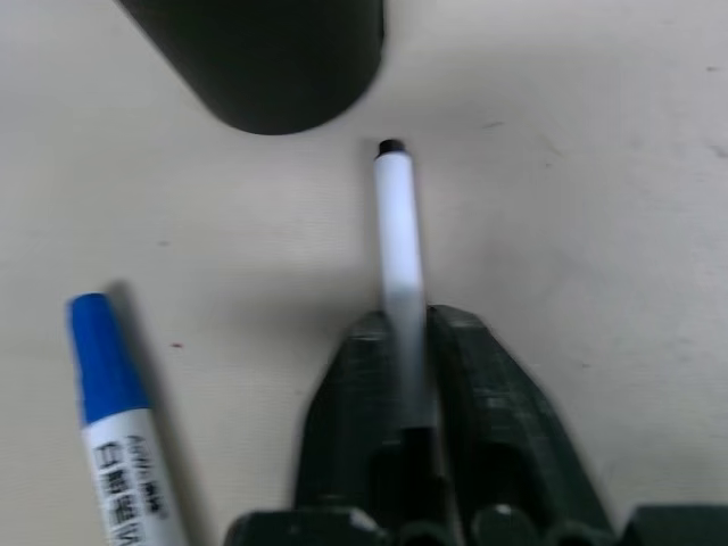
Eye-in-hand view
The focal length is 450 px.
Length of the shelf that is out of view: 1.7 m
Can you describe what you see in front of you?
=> My dark gripper fingers are around a slim white stick-like object with a black tip, above a pale, lightly marked surface. A marker pen lies to the left, and the rounded end of a dark object comes in from the top edge.
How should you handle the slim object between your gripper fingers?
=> I should close my fingers gently and evenly around its narrow body so that it doesn't roll or slip.
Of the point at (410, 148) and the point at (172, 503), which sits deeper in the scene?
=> The point at (410, 148)
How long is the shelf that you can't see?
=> The shelf is 1.7 m long.
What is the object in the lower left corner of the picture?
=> It is a marker pen with a white body and a blue cap.
